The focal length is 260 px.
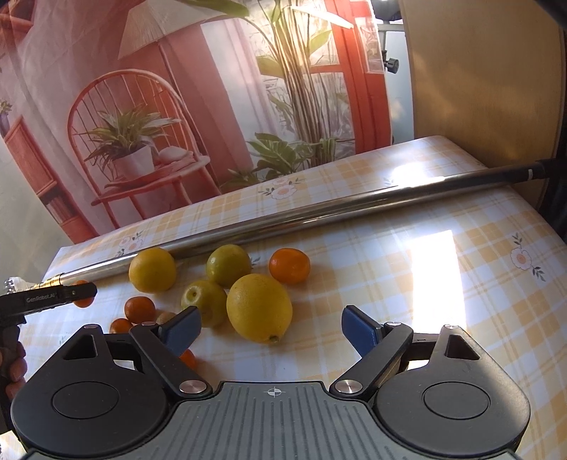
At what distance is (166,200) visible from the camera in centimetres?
77.9

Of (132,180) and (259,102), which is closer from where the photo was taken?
(259,102)

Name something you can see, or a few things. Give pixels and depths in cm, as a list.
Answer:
- metal pole (318,215): 29.9 cm
- yellow-green fruit (205,303): 23.3 cm
- tangerine (289,265): 25.3 cm
- large lemon (259,306): 20.3 cm
- round yellow citrus (153,269): 28.7 cm

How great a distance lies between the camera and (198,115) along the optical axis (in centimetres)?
60.0

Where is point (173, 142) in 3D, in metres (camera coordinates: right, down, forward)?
(-0.267, -0.289, 0.648)

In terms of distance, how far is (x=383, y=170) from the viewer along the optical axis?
0.37 meters

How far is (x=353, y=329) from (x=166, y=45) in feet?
2.21

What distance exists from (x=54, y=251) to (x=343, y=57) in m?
1.46

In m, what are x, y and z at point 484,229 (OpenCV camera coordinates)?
(0.246, -0.022, 0.233)

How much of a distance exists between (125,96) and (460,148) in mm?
770

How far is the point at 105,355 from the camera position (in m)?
0.06

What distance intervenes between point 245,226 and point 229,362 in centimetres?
15.6

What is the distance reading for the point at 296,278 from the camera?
0.26 meters

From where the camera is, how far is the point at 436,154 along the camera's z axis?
358 millimetres

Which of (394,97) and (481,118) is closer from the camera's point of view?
(481,118)

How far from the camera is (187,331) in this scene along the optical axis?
0.370 ft

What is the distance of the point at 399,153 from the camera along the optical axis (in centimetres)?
38.9

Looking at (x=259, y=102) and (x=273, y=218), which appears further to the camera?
(x=259, y=102)
